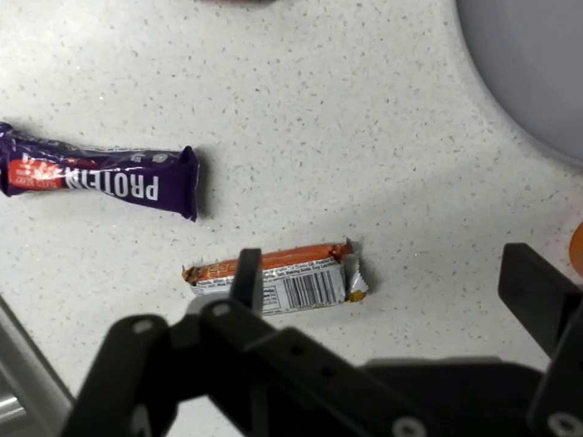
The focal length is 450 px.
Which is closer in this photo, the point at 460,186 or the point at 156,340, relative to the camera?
the point at 156,340

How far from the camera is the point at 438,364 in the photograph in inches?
3.88

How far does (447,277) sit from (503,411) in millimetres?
234

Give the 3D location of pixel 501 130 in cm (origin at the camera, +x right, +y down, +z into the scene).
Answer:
(13.0, -5.5, 27.5)

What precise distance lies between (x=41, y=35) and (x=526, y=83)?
296mm

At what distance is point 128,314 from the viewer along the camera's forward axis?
0.34 m

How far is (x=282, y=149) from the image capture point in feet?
0.94

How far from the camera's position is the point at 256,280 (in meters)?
0.14

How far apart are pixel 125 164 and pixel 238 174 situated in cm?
7.0

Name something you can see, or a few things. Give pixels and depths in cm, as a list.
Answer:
- purple protein bar (100, 176): 27.3 cm

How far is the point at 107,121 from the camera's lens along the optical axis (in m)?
0.29

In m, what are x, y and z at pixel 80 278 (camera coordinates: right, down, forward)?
(-0.154, 0.044, 0.328)

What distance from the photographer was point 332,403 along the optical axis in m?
0.08

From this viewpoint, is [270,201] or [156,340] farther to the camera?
[270,201]

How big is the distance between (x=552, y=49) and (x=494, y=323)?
184mm

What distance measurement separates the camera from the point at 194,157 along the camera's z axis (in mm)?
281

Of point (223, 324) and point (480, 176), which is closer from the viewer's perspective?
point (223, 324)

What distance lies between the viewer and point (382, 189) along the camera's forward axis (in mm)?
292
